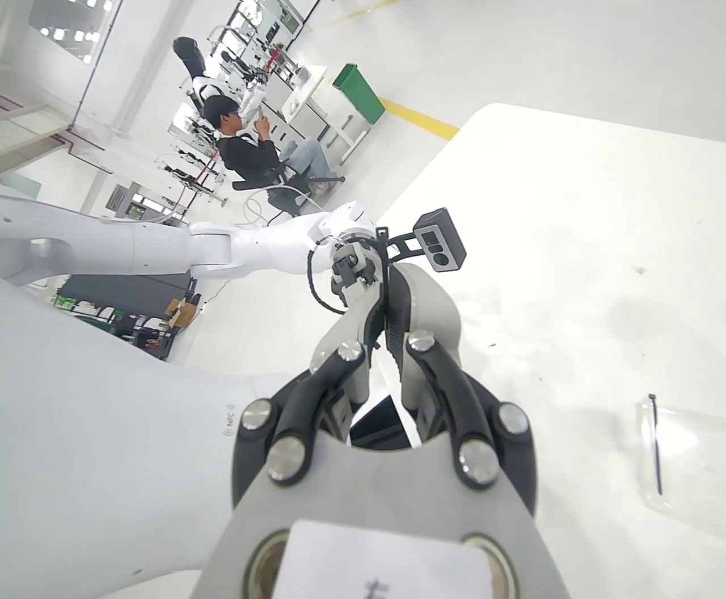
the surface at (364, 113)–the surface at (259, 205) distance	78.5 in
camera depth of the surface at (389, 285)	4.7 in
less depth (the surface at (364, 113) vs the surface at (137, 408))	The surface at (137, 408)
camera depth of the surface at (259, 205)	139.5 in
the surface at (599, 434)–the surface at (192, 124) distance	253.5 in
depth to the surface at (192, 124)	180.9 in
